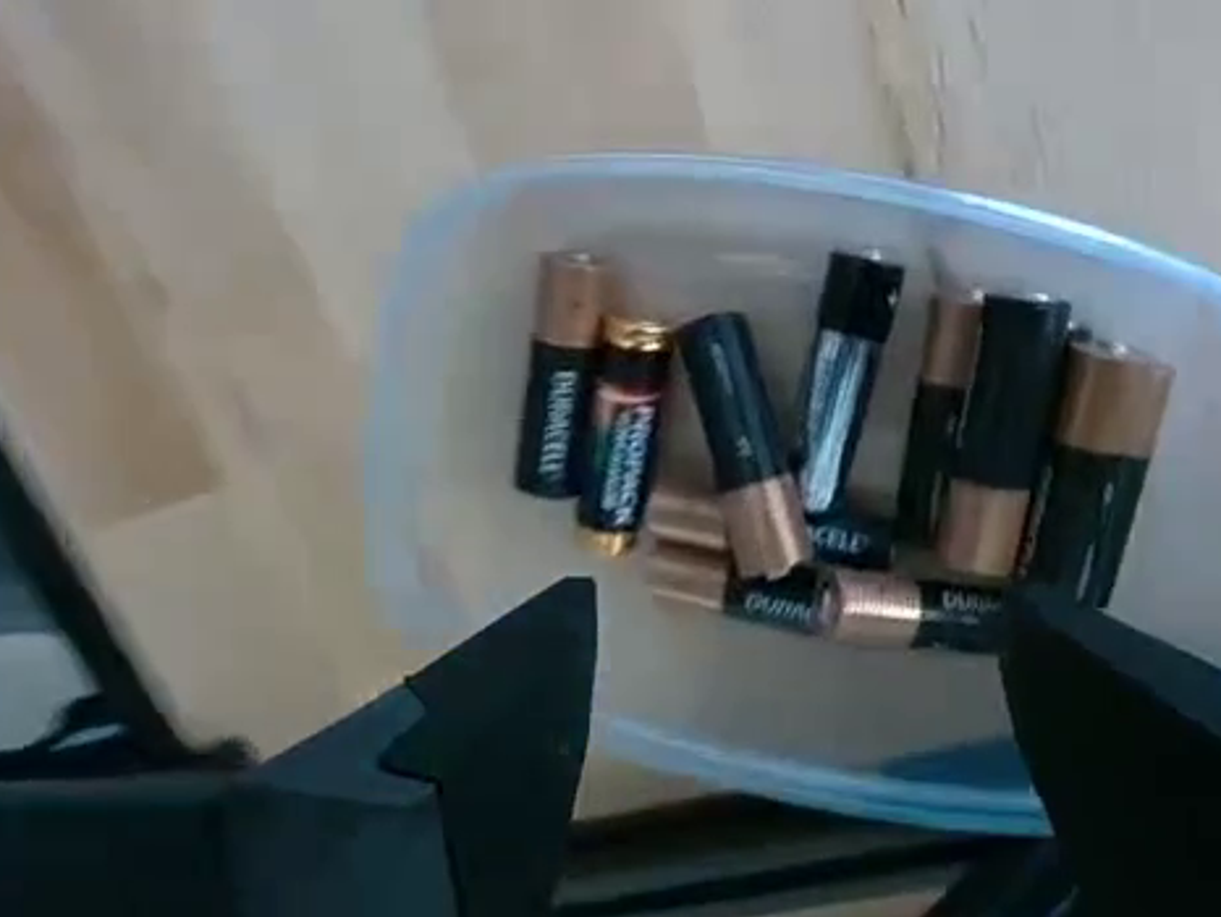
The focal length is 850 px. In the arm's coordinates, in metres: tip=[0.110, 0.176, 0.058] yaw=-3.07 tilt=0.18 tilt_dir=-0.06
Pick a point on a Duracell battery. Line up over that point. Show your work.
Duracell battery: pixel (755, 486)
Spot straight below the gripper: (846, 469)
Gap right in the picture ≈ -0.016 m
Gap up in the picture ≈ -0.003 m
Picture right, in the arm's axes = (cos(yaw), sin(yaw)) = (cos(-3.07), sin(-3.07)) = (-0.997, -0.072)
Picture up, in the arm's axes = (-sin(yaw), cos(yaw)) = (0.072, -0.997)
Move = gap right × picture right + gap up × picture up = -0.016 × (-0.997, -0.072) + (-0.003) × (0.072, -0.997) = (0.016, 0.004) m
New position = tip + move = (0.110, 0.176) + (0.016, 0.004) = (0.126, 0.180) m
Distance to move = √(0.016² + 0.004²) = 0.016 m
Lined up already (within 0.02 m)? 0.016 < 0.02, so yes
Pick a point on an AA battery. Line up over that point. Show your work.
AA battery: pixel (575, 279)
Spot straight below the gripper: (846, 469)
Gap right in the picture ≈ -0.053 m
Gap up in the picture ≈ 0.034 m
Picture right, in the arm's axes = (cos(yaw), sin(yaw)) = (cos(-3.07), sin(-3.07)) = (-0.997, -0.072)
Picture up, in the arm's axes = (-sin(yaw), cos(yaw)) = (0.072, -0.997)
Move = gap right × picture right + gap up × picture up = -0.053 × (-0.997, -0.072) + 0.034 × (0.072, -0.997) = (0.055, -0.030) m
New position = tip + move = (0.110, 0.176) + (0.055, -0.030) = (0.165, 0.146) m
Distance to move = √(0.055² + (-0.030)²) = 0.063 m
Lined up already (within 0.02 m)? 0.063 ≥ 0.02, so no
